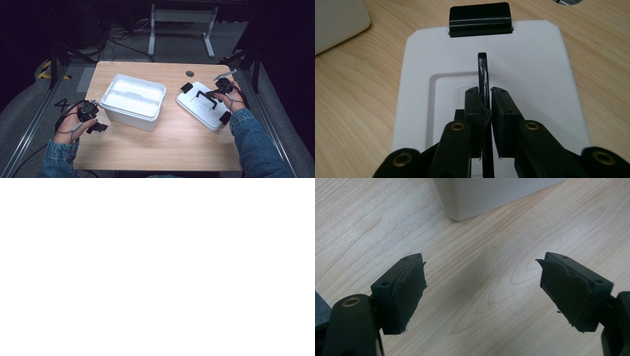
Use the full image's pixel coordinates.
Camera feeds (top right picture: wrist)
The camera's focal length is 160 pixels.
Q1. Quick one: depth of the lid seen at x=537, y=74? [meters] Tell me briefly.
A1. Looking through the camera, the lid seen at x=537, y=74 is about 0.158 m away.

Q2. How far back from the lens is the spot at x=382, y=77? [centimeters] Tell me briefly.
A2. Relative to the camera, the spot at x=382, y=77 sits at a depth of 20.1 cm.

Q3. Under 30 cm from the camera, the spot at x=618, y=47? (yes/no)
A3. Yes

